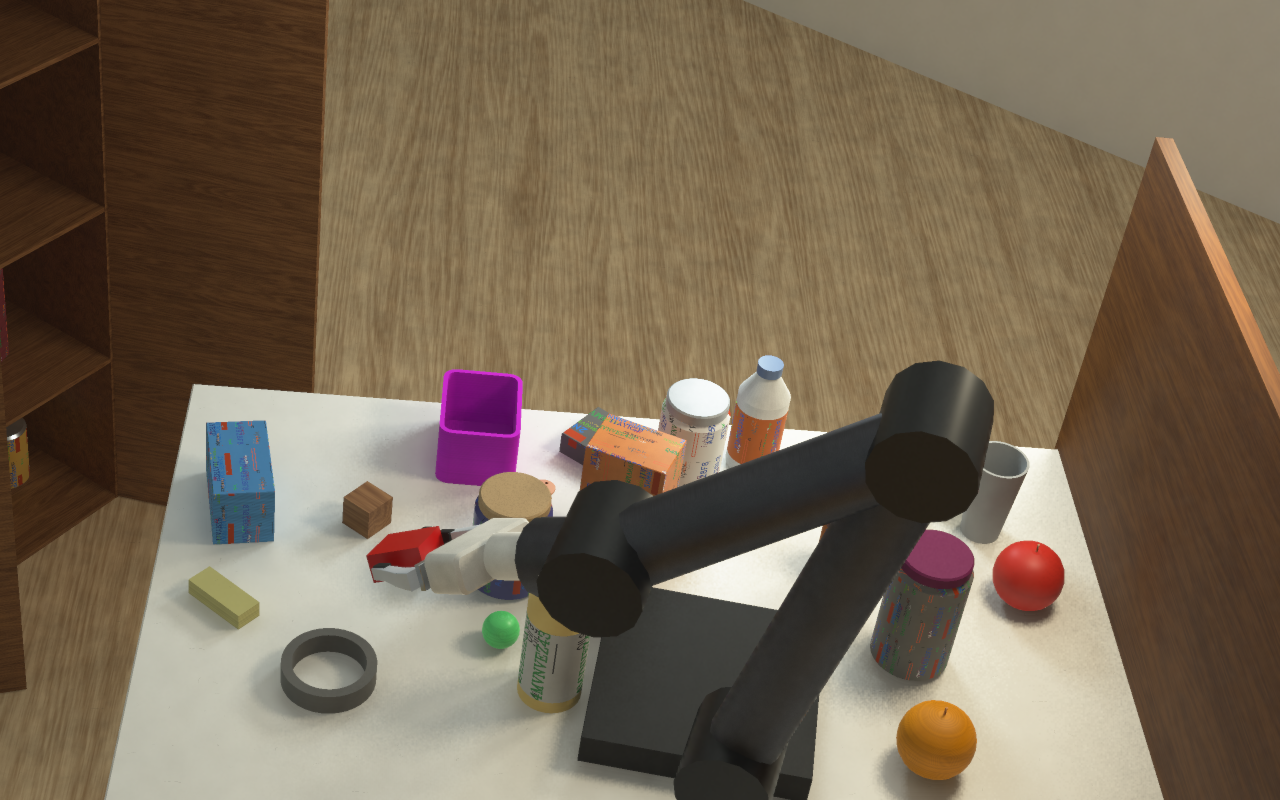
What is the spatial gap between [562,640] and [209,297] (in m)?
1.275

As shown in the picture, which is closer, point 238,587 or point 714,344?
point 238,587

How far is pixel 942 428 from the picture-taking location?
5.145 ft

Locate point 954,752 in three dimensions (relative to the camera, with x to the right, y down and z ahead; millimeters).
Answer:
(314, 352, 2077)

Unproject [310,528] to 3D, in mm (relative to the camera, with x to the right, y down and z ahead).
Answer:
(-364, 142, 2297)

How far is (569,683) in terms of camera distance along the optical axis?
2107 millimetres

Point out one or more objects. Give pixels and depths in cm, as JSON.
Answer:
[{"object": "jar", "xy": [924, 608], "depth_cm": 215.8}, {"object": "bottle", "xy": [759, 413], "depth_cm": 240.4}]

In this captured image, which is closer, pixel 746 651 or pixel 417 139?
pixel 746 651

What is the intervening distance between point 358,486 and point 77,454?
1.211 metres

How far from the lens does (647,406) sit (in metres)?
3.779

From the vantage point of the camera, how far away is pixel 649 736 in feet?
6.797

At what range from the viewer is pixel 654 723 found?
2.086 metres

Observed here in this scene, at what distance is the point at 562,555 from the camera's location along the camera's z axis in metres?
1.638

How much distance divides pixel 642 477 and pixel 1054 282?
7.374ft

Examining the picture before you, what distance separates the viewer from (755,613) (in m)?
2.230

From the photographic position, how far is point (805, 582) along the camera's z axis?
1.721m

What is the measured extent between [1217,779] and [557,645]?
2.144 feet

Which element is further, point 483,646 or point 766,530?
point 483,646
